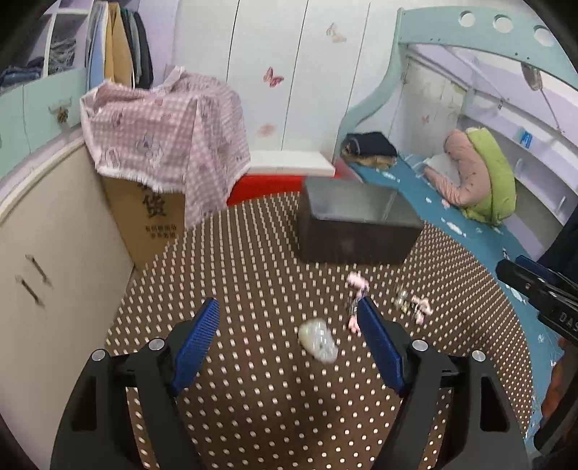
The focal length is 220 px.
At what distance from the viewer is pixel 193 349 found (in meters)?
0.08

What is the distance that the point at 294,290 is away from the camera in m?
0.23

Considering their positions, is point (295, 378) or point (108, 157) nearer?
point (295, 378)

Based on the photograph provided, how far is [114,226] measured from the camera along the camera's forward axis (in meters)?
0.74

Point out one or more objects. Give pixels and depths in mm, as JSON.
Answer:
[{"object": "counter", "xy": [253, 416], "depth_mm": 133}]

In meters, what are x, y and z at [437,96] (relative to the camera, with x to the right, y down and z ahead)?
(1.192, -1.185, 1.226)

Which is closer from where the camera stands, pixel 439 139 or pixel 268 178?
pixel 268 178

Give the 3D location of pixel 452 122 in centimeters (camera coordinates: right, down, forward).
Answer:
(145.9, -108.1, 139.1)

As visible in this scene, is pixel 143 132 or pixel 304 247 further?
pixel 143 132

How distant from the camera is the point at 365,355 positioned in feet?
0.60

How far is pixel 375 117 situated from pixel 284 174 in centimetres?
83.4

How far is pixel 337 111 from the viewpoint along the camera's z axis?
1307mm

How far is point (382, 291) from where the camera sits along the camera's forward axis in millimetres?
242

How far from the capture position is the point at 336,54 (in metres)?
1.02

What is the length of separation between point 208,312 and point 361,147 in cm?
137.3

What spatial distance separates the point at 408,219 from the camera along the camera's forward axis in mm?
238

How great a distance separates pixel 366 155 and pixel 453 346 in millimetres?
1294

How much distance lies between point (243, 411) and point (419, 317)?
20.0 cm
